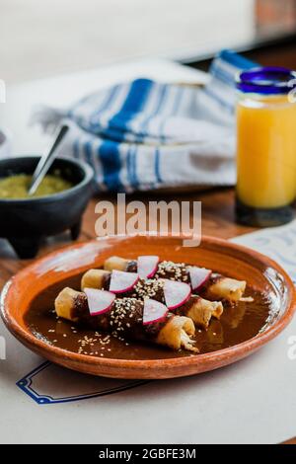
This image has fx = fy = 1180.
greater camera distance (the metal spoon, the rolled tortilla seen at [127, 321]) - The metal spoon.
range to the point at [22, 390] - 103 cm.
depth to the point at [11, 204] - 125 cm.
